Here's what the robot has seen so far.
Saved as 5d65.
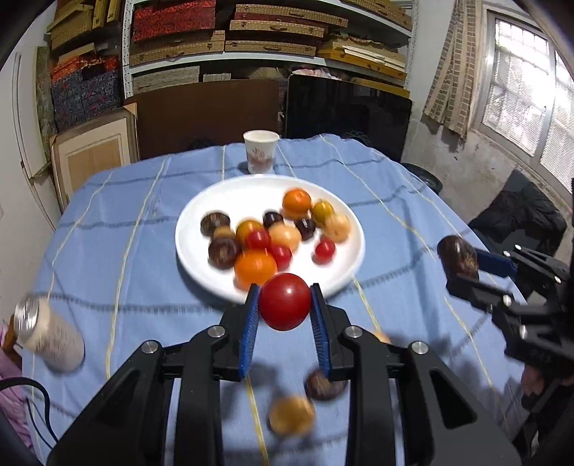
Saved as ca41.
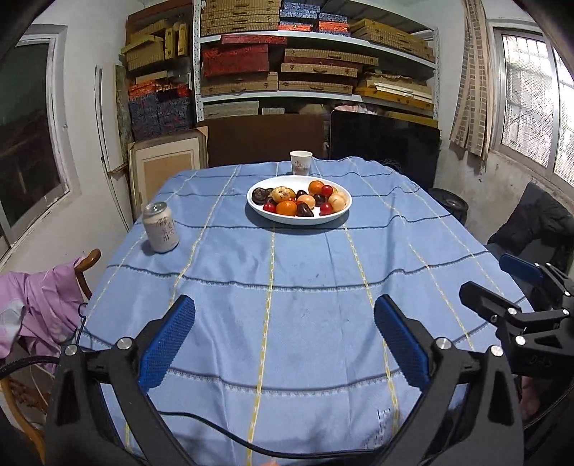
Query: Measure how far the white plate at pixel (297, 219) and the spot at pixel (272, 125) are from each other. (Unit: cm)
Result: ~120.4 centimetres
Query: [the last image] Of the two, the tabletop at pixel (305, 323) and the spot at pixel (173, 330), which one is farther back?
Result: The tabletop at pixel (305, 323)
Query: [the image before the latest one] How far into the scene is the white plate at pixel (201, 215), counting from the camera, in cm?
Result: ~31.4 centimetres
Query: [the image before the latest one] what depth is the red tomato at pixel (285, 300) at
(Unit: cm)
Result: ~10.2 centimetres
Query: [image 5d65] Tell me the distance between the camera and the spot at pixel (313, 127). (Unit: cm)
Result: ~120.4 centimetres
